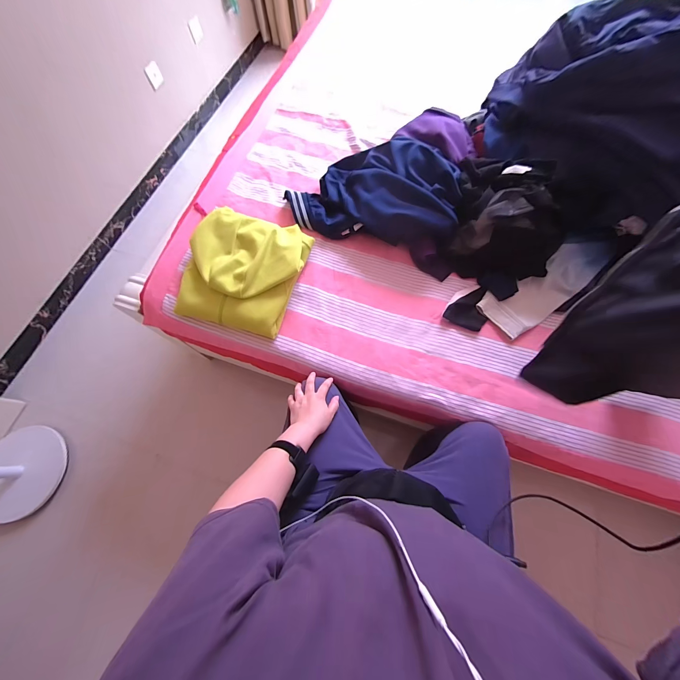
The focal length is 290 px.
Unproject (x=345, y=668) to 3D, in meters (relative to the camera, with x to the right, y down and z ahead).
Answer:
(0.004, 0.213, 0.186)

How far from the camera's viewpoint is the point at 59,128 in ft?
3.76

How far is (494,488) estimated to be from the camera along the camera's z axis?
55.8 cm

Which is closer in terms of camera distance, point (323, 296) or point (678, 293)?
point (678, 293)

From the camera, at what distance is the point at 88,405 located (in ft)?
5.11

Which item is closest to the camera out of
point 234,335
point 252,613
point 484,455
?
point 252,613

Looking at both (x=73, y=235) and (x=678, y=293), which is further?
(x=73, y=235)

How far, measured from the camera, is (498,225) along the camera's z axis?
2.299 ft

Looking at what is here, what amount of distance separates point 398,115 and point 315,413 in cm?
107.0

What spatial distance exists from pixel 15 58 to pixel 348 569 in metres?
1.70

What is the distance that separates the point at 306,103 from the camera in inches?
41.27

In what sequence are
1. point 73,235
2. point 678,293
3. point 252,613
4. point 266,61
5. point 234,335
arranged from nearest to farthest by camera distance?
1. point 252,613
2. point 678,293
3. point 234,335
4. point 73,235
5. point 266,61

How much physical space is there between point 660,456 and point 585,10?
1.00 metres

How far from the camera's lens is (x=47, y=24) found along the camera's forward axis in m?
0.99

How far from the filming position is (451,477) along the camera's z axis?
57.2 centimetres

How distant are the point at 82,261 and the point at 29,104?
588 millimetres

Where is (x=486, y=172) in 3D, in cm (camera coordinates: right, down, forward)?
(37.6, -42.8, 73.5)

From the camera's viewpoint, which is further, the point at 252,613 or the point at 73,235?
the point at 73,235

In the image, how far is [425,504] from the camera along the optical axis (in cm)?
45.6

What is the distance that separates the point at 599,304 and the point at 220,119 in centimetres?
218.4

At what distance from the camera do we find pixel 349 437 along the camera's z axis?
2.021ft

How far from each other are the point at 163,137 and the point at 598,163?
193.8cm

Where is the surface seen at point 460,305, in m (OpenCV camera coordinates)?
(0.316, -0.090, 0.752)
